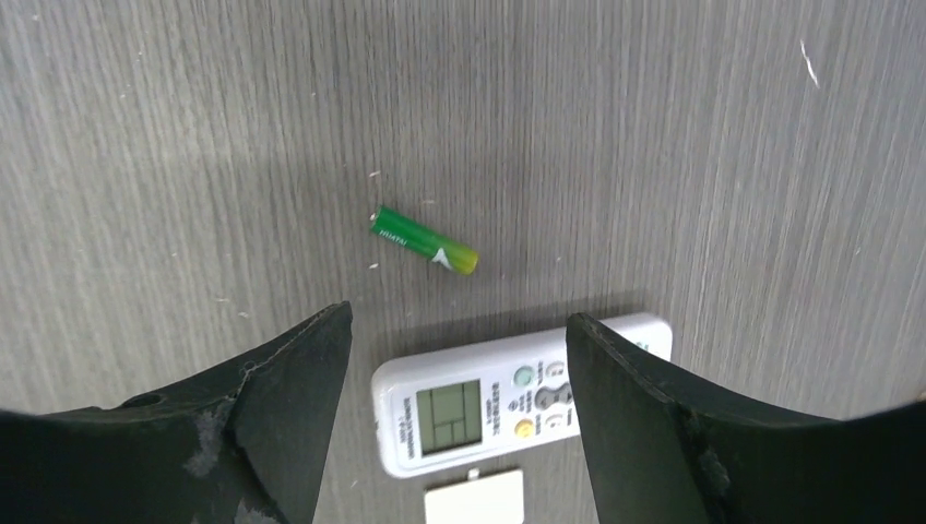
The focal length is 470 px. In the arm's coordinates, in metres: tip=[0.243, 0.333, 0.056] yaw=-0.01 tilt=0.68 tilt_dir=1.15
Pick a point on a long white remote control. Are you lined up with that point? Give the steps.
Long white remote control: pixel (471, 401)
Where the gripper would land if it went straight down: (425, 279)
Gap right in the picture ≈ 0.013 m
Gap up in the picture ≈ -0.046 m
Picture right, in the arm's axes = (cos(yaw), sin(yaw)) = (cos(-0.01), sin(-0.01)) = (1.000, -0.010)
Picture up, in the arm's axes = (-sin(yaw), cos(yaw)) = (0.010, 1.000)
Move = gap right × picture right + gap up × picture up = 0.013 × (1.000, -0.010) + (-0.046) × (0.010, 1.000) = (0.013, -0.046) m
Goal = tip + move = (0.243, 0.333) + (0.013, -0.046) = (0.256, 0.287) m
Distance to move = √(0.013² + (-0.046)²) = 0.048 m
Lined up (within 0.02 m)? 0.048 ≥ 0.02, so no
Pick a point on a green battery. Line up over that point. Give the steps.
Green battery: pixel (396, 228)
Where the gripper would land if it went straight down: (425, 279)
Gap right in the picture ≈ -0.011 m
Gap up in the picture ≈ 0.022 m
Picture right, in the arm's axes = (cos(yaw), sin(yaw)) = (cos(-0.01), sin(-0.01)) = (1.000, -0.010)
Picture up, in the arm's axes = (-sin(yaw), cos(yaw)) = (0.010, 1.000)
Move = gap right × picture right + gap up × picture up = -0.011 × (1.000, -0.010) + 0.022 × (0.010, 1.000) = (-0.011, 0.022) m
Goal = tip + move = (0.243, 0.333) + (-0.011, 0.022) = (0.232, 0.355) m
Distance to move = √((-0.011)² + 0.022²) = 0.025 m
Lined up before the move (within 0.02 m)? 0.025 ≥ 0.02, so no
